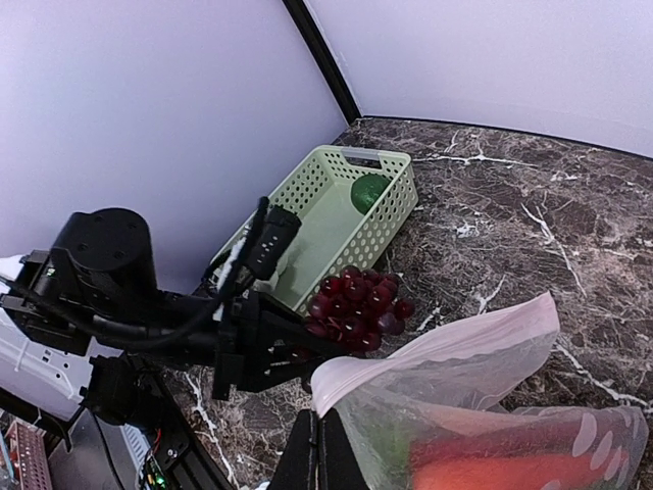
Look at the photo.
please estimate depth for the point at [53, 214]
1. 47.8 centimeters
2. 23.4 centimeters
1

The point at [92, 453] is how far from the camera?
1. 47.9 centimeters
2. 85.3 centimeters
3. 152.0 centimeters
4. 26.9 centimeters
1

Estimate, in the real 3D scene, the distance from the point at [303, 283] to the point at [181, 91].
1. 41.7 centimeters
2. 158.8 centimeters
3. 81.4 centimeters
1

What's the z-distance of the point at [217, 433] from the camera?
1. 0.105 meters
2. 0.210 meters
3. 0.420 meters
3

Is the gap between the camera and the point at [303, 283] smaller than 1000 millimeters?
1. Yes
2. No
1

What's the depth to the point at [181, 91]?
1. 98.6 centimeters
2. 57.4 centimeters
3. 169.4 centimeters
2

